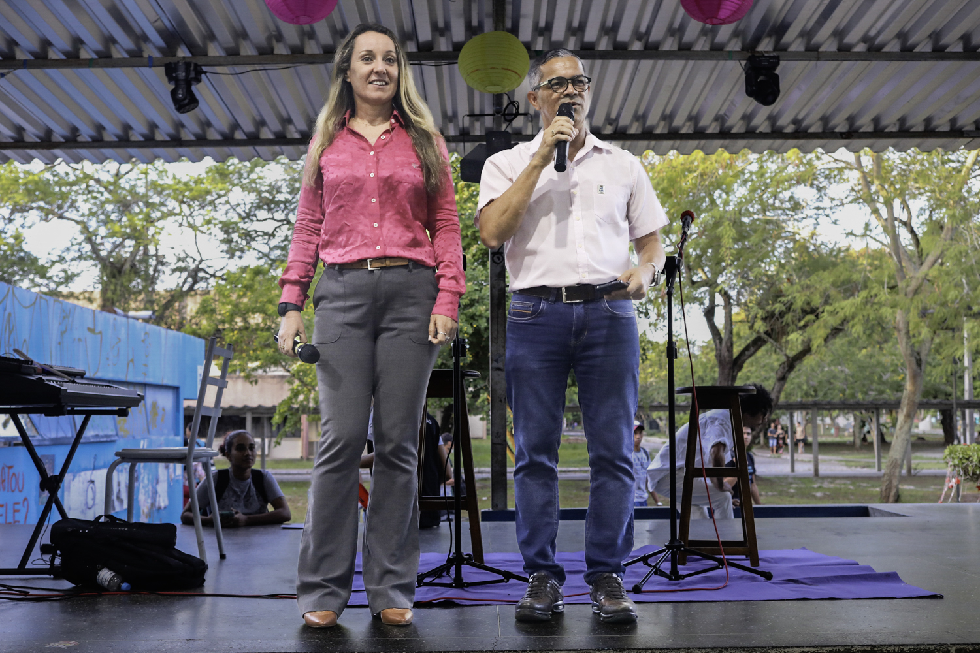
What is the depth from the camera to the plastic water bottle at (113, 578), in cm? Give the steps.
Opposite edges: (98, 572), (129, 590)
True size across the view ≈ 12.5 cm
Size in pixels = √((129 − 98)² + (590 − 572)²) = 36 px
Focal length ≈ 790 px
Depth = focal length × true size ÷ size in pixels = 790 × 12.5 ÷ 36 = 274.3 cm
